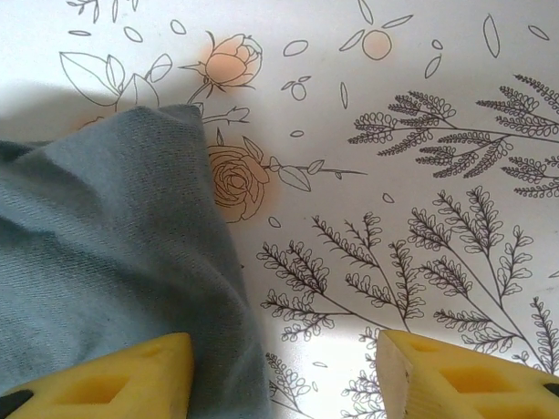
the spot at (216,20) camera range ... 11.6 centimetres
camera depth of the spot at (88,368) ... 7.2 centimetres
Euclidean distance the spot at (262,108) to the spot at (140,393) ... 8.7 centimetres
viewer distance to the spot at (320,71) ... 11.4 centimetres
